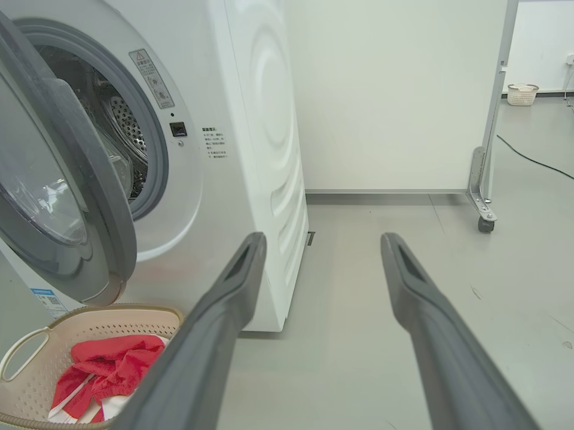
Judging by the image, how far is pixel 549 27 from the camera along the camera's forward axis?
2.084m

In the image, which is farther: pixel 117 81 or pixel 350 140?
pixel 350 140

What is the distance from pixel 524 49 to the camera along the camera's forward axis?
7.190 ft

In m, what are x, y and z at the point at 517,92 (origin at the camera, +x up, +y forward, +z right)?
(0.952, 2.170, 1.770)

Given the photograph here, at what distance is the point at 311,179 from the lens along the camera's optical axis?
1.075 meters

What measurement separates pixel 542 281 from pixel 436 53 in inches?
26.00

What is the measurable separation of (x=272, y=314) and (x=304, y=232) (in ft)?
1.240

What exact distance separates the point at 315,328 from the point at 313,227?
445 mm

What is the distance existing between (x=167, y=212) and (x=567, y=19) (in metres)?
3.086

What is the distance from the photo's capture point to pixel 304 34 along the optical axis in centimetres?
84.7

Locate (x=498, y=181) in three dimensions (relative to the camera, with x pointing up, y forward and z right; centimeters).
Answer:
(14.4, 116.6, 88.1)

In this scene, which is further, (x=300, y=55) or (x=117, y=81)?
(x=300, y=55)

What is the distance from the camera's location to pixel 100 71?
16.76 inches

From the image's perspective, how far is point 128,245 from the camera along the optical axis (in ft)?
1.121

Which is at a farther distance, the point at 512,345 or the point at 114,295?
the point at 512,345

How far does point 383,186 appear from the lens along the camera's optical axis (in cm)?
103.3

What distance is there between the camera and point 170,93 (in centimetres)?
42.2

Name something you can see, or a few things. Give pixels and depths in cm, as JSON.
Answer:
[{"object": "white front-loading washing machine", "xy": [240, 150], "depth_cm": 42.9}]
